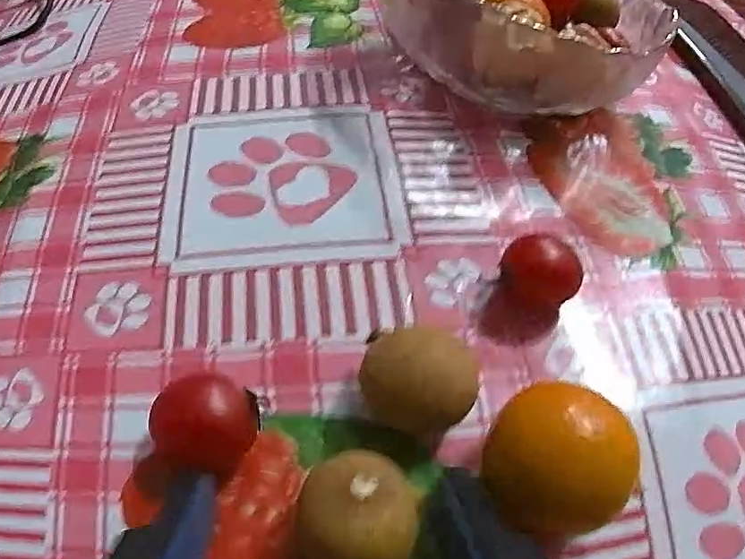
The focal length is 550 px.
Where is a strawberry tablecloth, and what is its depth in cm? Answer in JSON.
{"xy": [283, 181], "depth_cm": 16.9}
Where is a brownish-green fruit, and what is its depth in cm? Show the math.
Position in the image: (356, 517)
Edge pixels: (297, 499), (417, 539)
Size in the image = √((417 − 297)² + (539 − 499)²) = 126 px
True size ≈ 2.5 cm
Distance = focal length × true size ÷ size in the image = 550 × 2.5 ÷ 126 = 10.9 cm
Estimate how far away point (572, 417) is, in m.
0.101
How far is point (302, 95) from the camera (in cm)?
19.2
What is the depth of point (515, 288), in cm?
13.9
